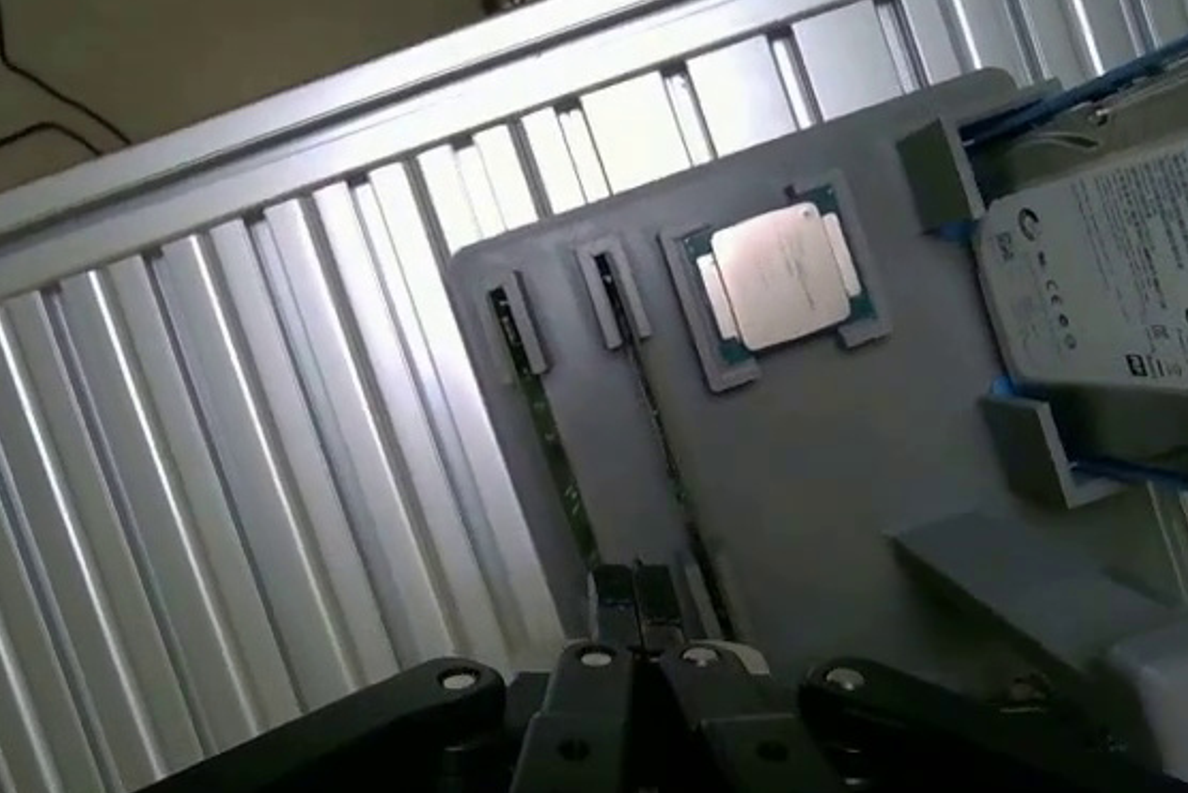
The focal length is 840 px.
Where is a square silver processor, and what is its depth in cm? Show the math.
Location: (783, 276)
Edges: (760, 214), (800, 336)
Apparent span = √((800 - 760)² + (336 - 214)²) = 128 px
Actual span ≈ 4.2 cm
Depth = focal length · actual span / apparent span = 840 · 4.2 / 128 = 27.6 cm
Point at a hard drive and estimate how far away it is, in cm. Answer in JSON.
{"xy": [1131, 278], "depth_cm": 20.9}
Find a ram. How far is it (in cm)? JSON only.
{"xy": [654, 417], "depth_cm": 28.8}
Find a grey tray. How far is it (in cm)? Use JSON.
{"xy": [821, 473], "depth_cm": 29.1}
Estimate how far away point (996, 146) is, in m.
0.250
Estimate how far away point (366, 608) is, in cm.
30.0
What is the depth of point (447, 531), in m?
0.300
